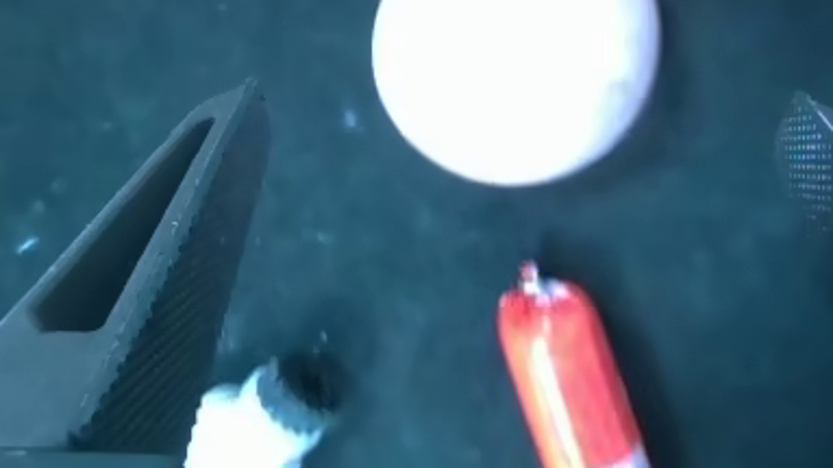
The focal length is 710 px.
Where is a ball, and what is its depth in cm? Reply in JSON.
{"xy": [518, 44], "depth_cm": 14.7}
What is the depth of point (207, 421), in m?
0.203
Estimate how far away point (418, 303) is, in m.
0.211
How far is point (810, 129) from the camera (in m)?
0.113
